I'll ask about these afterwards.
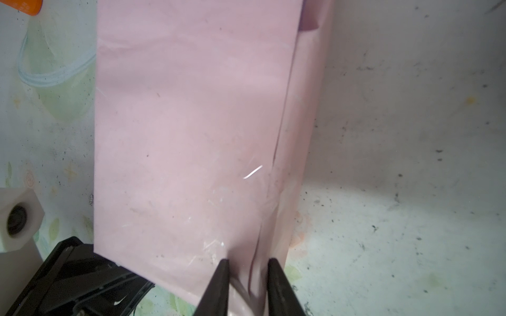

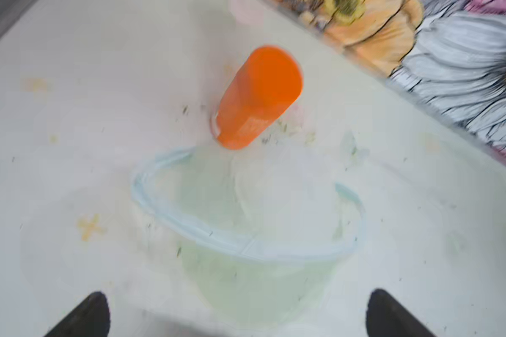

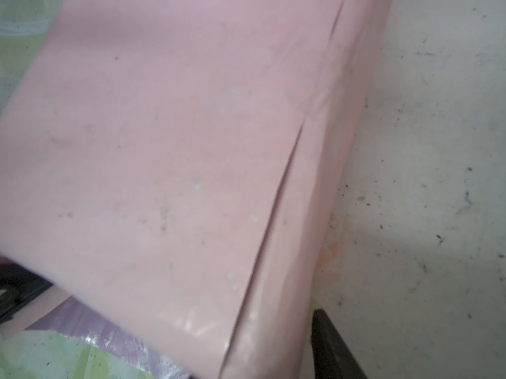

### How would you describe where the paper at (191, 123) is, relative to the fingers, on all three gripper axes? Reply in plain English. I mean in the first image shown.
Roughly 2.8 centimetres to the left, 6.5 centimetres up and 3.1 centimetres forward.

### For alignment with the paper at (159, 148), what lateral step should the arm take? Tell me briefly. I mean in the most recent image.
Just about 3.4 centimetres to the left.

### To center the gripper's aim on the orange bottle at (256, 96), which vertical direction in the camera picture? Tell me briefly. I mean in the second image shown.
Looks like up.

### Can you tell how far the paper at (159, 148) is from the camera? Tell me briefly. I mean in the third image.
Estimated at 6.4 centimetres.

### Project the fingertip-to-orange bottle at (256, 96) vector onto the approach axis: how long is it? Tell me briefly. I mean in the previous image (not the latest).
About 15.6 centimetres.

